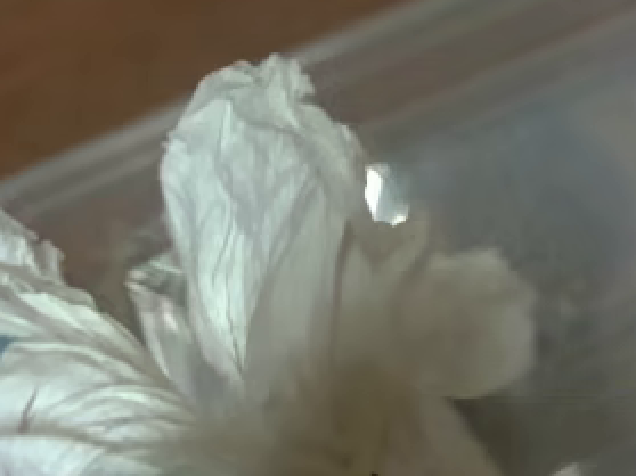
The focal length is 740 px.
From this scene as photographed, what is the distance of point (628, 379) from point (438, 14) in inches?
6.53

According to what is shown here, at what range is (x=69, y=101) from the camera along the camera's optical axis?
328 millimetres

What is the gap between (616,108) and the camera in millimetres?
294

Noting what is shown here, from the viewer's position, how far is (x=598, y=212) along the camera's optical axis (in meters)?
0.287

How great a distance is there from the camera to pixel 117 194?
1.032 feet

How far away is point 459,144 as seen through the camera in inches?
11.77

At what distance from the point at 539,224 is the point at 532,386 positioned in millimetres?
63

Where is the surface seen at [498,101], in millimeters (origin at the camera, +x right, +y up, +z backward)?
(74, 56, -300)

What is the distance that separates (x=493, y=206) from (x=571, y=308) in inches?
1.96

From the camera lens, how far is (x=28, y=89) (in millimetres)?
331

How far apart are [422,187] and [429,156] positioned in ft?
0.045

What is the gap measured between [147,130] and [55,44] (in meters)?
0.060

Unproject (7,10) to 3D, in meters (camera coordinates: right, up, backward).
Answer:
(-0.141, 0.104, -0.338)

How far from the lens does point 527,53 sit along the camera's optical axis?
0.992 feet

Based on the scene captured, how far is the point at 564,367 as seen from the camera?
0.280 meters

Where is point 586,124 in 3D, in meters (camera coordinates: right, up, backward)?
(0.108, 0.046, -0.294)

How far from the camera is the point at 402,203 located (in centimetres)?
29.6
